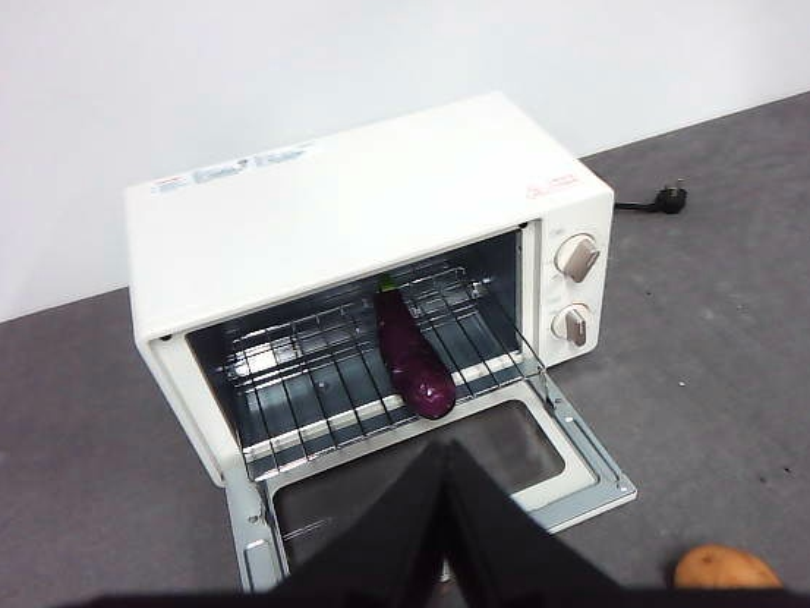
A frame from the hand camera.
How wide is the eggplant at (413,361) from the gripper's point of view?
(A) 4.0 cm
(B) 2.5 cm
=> A
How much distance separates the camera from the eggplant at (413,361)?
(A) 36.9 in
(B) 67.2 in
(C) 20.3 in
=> C
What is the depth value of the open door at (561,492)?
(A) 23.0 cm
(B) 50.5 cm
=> B
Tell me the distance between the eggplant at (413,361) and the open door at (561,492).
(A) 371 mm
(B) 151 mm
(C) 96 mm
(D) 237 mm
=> B
